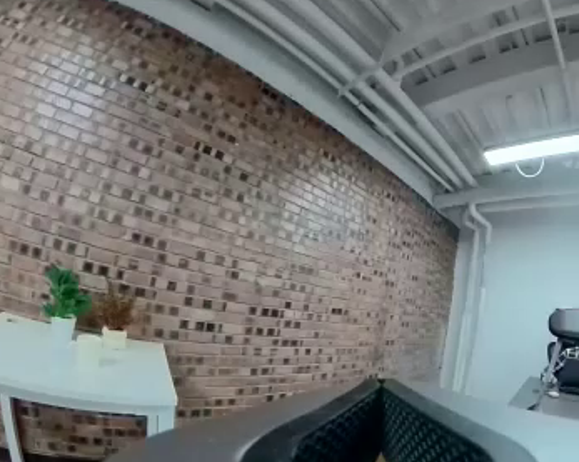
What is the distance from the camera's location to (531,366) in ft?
4.765

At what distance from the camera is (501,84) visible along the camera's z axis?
3.929 feet

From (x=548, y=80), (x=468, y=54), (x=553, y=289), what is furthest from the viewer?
(x=553, y=289)

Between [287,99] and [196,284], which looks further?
[287,99]

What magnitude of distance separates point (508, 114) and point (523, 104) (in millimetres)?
178

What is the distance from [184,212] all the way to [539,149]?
7.572 feet

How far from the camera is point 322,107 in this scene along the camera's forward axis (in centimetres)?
182.7

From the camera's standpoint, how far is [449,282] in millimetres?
2624

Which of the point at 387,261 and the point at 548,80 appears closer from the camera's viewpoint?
the point at 548,80

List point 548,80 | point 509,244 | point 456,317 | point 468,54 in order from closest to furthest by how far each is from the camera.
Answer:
point 548,80
point 468,54
point 509,244
point 456,317

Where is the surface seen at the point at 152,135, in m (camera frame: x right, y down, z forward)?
(-0.711, -0.481, 1.283)

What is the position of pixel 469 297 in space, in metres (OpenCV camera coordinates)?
(1.967, 0.730, 2.234)

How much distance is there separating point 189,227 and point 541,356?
3.097m

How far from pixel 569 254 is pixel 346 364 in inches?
98.78

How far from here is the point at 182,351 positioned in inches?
49.15

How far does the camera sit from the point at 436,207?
2.549 meters

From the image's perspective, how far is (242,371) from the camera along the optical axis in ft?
4.516

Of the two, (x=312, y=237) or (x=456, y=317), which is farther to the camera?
(x=456, y=317)

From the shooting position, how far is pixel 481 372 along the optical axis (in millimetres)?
1855

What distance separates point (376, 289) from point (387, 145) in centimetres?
133.0

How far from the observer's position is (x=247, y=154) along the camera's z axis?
1.533m

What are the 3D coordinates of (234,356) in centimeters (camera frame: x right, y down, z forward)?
(-34.2, 69.1, 137.0)

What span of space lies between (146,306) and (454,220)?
323.9 cm
